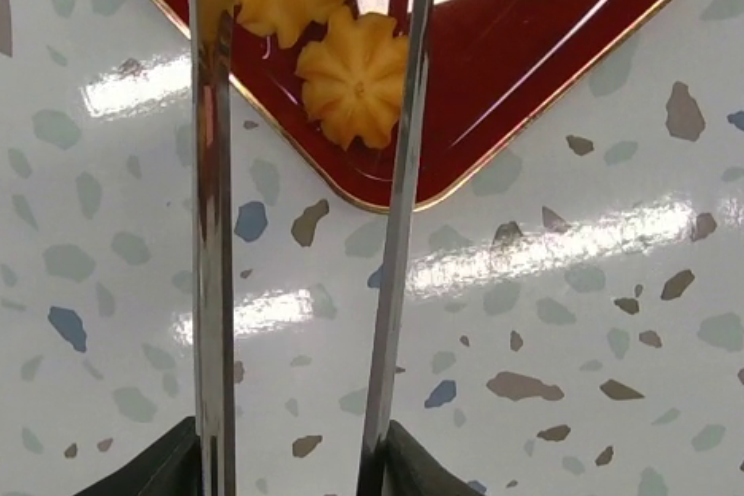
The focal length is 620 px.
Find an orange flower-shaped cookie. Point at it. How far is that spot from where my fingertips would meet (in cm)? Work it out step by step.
Where the fingertips would meet: pixel (292, 428), depth ≈ 14.8 cm
Orange flower-shaped cookie: pixel (353, 70), depth ≈ 19.9 cm
Forward = object depth - fingertip depth = 19.9 - 14.8 = 5.1 cm
Right of the fingertips ≈ 1.7 cm
Down from the fingertips ≈ -10.7 cm
Total distance = √(forward² + right² + down²) = √(5.1² + 1.7² + (-10.7)²) = 12.0 cm
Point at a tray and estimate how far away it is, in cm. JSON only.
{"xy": [509, 50], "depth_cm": 20.5}
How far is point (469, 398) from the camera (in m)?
0.256
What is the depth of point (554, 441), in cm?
26.1
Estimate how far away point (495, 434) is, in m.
0.261
